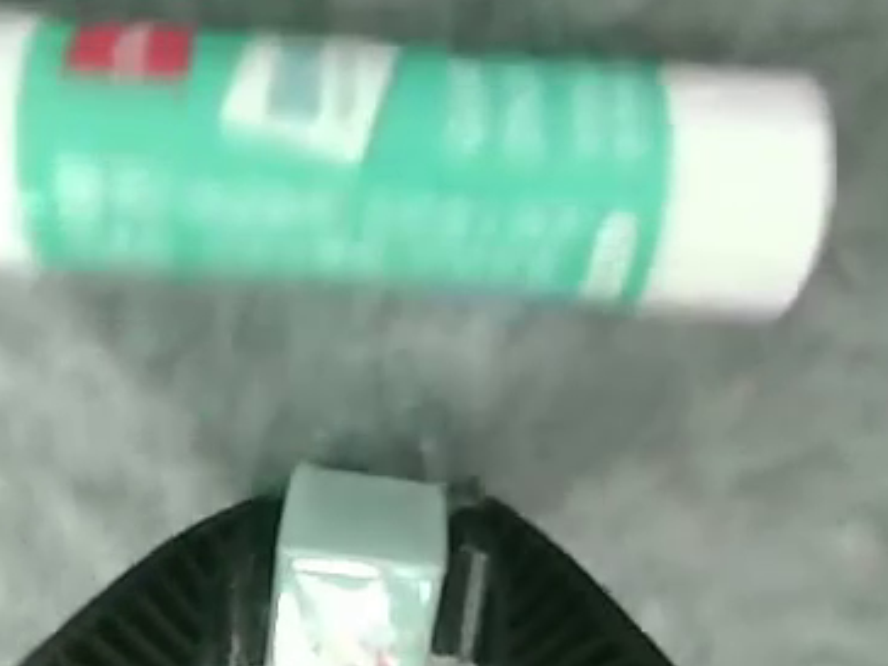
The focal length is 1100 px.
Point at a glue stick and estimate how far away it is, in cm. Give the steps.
Pixel: (274, 159)
Endpoints: (260, 280), (280, 32)
Span in pixels = √((280 − 260)² + (280 − 32)²) = 249 px
True span ≈ 2.0 cm
Distance from the camera = focal length × true span ÷ span in pixels = 1100 × 2.0 ÷ 249 = 8.8 cm
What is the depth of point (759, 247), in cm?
9.2
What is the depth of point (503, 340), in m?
0.12
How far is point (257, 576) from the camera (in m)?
0.12
